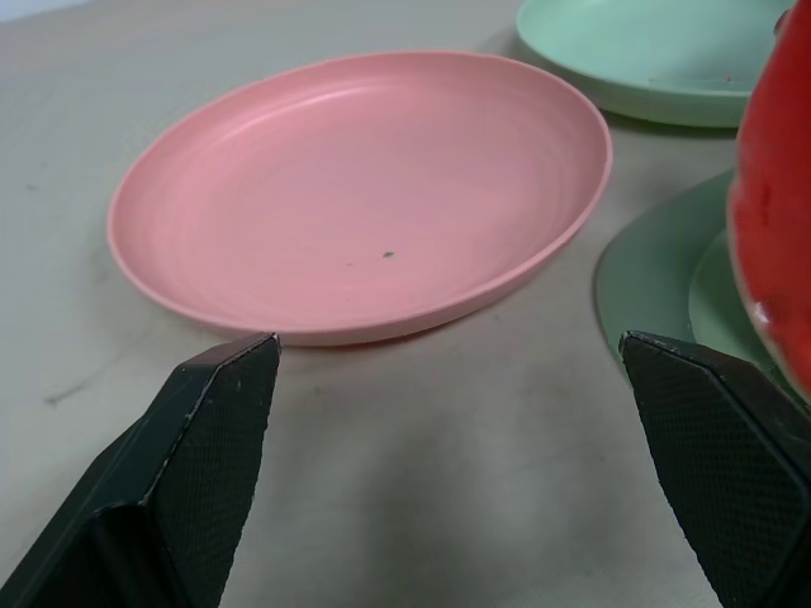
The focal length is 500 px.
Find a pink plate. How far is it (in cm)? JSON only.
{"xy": [363, 190], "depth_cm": 22.0}
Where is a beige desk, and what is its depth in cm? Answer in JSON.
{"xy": [420, 469], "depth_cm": 13.4}
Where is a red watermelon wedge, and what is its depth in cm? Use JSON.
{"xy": [776, 217], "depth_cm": 12.1}
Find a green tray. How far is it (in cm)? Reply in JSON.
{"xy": [645, 274], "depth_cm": 16.2}
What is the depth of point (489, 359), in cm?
15.6
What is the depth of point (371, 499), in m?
0.129
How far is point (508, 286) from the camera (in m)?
0.152
